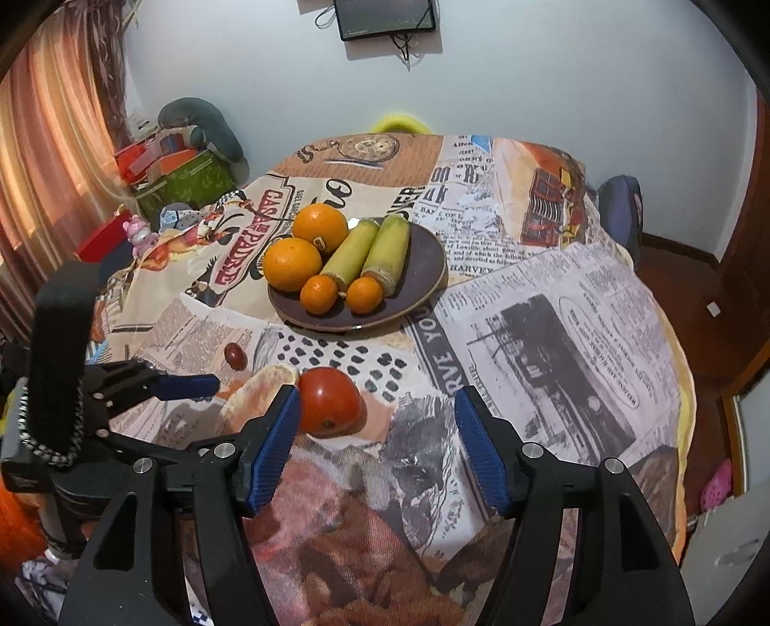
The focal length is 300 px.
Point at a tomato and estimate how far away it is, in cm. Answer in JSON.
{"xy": [332, 403], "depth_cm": 18.8}
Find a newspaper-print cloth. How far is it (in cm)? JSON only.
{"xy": [380, 529], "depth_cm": 15.5}
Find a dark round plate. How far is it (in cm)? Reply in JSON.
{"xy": [423, 275], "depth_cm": 29.9}
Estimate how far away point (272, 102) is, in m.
1.147
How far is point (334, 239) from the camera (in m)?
0.324
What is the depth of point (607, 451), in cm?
15.6
